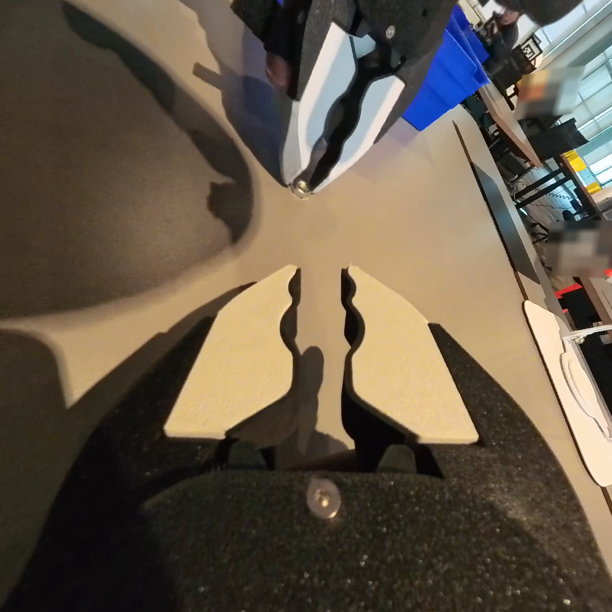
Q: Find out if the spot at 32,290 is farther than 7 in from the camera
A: no
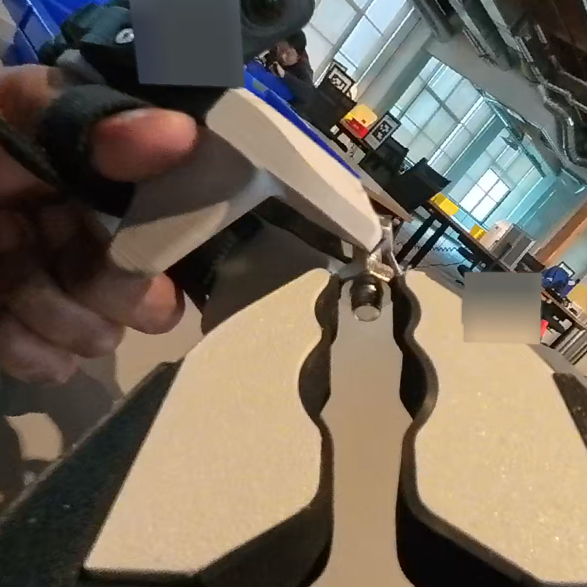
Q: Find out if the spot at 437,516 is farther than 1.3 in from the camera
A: yes
